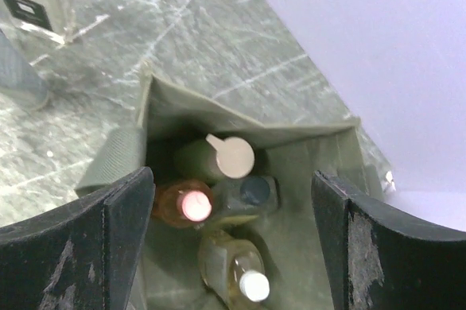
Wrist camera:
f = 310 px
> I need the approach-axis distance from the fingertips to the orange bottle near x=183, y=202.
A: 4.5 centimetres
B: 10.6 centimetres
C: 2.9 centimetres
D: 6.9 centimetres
D
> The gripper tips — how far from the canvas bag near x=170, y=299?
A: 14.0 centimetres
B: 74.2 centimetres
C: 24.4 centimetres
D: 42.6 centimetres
D
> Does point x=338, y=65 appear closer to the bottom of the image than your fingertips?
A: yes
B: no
B
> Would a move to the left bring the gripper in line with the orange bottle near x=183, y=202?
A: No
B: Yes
B
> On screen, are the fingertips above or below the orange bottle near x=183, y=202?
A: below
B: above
B
